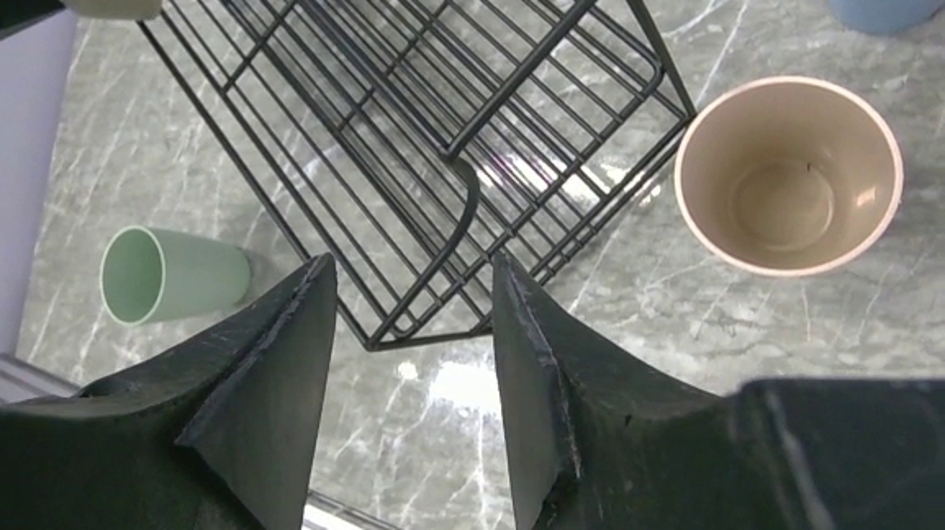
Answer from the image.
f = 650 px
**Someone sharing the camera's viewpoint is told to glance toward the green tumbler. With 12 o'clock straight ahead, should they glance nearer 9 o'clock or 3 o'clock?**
9 o'clock

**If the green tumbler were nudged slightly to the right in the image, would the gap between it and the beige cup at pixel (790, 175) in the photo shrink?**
yes

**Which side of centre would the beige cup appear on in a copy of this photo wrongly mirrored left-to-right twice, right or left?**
right

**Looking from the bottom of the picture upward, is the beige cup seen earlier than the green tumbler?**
no

